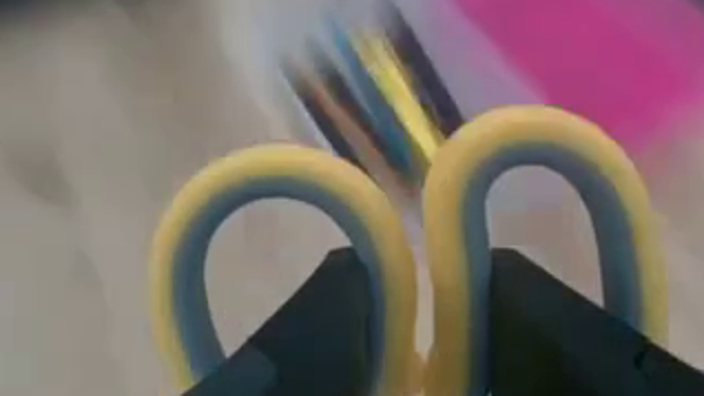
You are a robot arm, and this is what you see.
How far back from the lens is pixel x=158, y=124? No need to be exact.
51 centimetres

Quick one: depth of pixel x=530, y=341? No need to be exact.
8 centimetres

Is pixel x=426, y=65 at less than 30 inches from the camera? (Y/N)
Y

